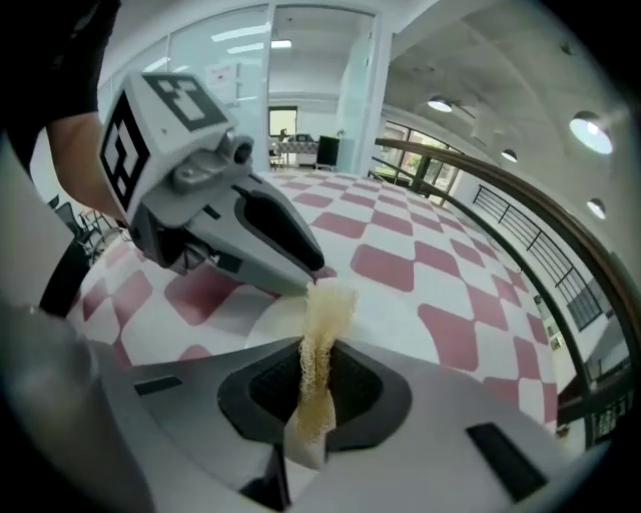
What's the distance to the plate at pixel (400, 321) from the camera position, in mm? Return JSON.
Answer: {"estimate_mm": 127}
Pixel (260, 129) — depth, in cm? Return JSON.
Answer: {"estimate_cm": 98.3}
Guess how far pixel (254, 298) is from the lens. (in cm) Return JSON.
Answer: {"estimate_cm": 13.9}
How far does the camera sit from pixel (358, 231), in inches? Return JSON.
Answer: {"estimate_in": 9.5}
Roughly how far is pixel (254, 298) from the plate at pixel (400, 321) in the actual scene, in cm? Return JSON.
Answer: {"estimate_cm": 14.2}
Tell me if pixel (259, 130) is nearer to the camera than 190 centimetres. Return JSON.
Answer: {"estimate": true}
